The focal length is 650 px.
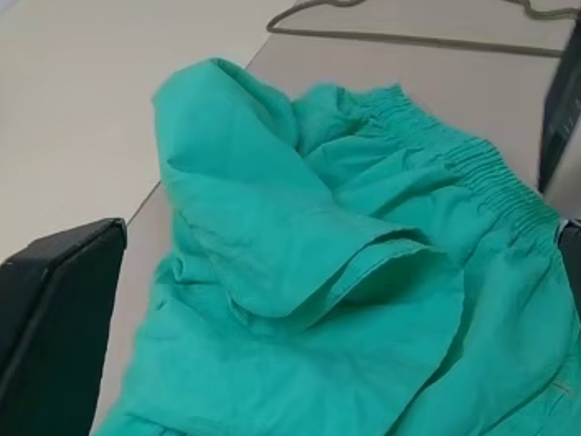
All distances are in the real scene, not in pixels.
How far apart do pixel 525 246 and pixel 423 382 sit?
9.2cm

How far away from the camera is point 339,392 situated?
26.2 centimetres

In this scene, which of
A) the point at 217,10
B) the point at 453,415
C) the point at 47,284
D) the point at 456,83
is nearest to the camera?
the point at 47,284

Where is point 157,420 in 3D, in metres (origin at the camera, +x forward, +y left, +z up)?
(0.280, 0.057, -0.087)

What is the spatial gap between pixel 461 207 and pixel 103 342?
27.2 cm

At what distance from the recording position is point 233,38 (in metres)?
0.556

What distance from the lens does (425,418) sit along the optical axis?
0.258m

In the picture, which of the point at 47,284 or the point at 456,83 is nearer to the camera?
the point at 47,284

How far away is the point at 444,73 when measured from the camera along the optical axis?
44.7cm

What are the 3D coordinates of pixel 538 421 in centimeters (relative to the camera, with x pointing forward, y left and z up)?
(25.6, -9.7, -8.0)

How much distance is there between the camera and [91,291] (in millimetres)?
85

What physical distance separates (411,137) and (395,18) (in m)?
0.168

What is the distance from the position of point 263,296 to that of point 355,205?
8.6 cm

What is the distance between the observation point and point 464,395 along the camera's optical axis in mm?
264

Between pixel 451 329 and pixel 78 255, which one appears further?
pixel 451 329

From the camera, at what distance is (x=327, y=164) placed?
14.96 inches

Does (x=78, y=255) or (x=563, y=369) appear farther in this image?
(x=563, y=369)

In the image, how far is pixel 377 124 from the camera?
0.405m

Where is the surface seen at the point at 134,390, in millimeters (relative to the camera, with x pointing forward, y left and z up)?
(300, 72, -80)

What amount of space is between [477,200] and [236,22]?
1.072 feet

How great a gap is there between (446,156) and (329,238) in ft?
0.369

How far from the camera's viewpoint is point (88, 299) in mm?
84

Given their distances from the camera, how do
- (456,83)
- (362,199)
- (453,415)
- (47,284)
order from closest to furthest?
(47,284)
(453,415)
(362,199)
(456,83)
